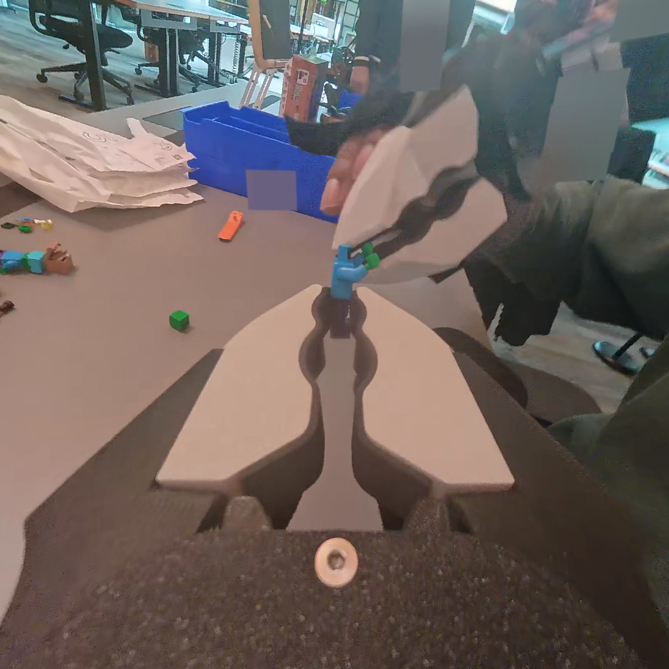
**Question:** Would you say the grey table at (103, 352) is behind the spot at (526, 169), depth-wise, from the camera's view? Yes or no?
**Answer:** Yes

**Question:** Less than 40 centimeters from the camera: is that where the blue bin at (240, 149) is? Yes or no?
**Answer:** No

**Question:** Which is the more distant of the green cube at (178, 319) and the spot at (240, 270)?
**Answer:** spot at (240, 270)

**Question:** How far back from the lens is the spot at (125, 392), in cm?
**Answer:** 26.9

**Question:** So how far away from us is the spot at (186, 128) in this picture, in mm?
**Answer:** 509

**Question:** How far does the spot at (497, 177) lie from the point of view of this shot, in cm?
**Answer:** 16.9

